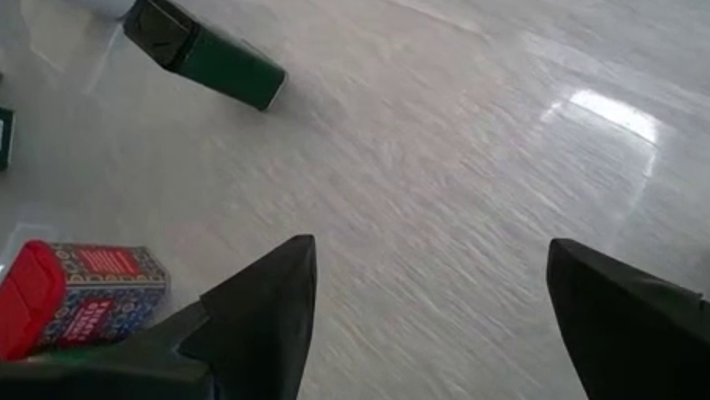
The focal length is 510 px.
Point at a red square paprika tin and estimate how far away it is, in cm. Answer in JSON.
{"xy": [82, 292], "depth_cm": 29.4}
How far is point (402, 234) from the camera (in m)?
0.283
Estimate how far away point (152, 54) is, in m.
0.279
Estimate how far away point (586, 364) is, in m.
0.091
